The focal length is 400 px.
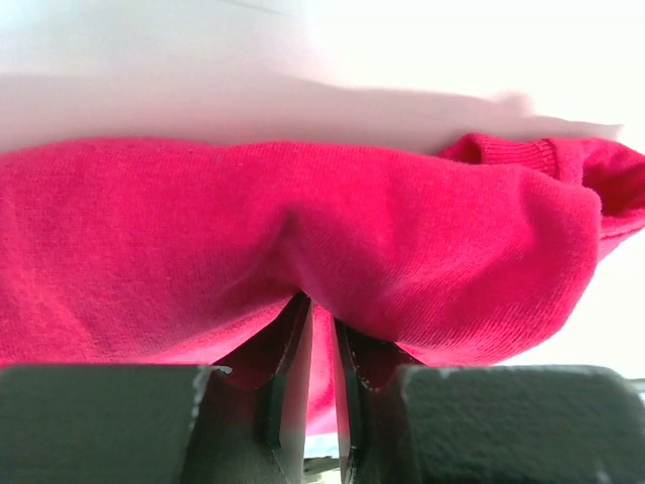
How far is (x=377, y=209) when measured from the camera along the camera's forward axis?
10.6cm

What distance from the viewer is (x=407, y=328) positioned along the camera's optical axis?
0.341 ft

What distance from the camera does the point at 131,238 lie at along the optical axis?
4.39 inches

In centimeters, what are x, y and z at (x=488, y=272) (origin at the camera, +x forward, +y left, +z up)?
(10.8, -4.8, -0.6)

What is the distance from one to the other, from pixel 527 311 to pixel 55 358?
0.450 feet

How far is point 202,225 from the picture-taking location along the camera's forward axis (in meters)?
0.11

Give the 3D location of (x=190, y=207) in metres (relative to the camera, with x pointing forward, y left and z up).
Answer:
(0.111, 0.034, 0.012)

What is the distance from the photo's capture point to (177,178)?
11.2 cm

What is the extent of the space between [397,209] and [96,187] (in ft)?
0.27

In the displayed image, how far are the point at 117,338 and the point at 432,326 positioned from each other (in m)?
0.09

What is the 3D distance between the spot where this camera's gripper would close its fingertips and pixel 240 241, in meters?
0.05

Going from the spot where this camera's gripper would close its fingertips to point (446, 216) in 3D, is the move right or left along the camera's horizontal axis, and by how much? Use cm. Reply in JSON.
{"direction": "right", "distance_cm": 3.6}

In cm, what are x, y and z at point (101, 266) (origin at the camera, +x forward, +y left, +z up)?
(11.2, 5.9, -0.5)

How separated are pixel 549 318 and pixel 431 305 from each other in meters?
0.03

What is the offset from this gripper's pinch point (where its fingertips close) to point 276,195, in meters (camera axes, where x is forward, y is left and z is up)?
(-0.042, 0.008, 0.032)

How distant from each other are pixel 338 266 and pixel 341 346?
2.0 cm

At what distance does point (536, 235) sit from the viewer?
0.11 metres

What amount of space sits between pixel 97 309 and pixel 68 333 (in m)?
0.01

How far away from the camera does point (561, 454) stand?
0.03m

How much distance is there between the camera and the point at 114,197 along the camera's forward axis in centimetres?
11.0

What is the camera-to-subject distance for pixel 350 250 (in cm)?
10.2
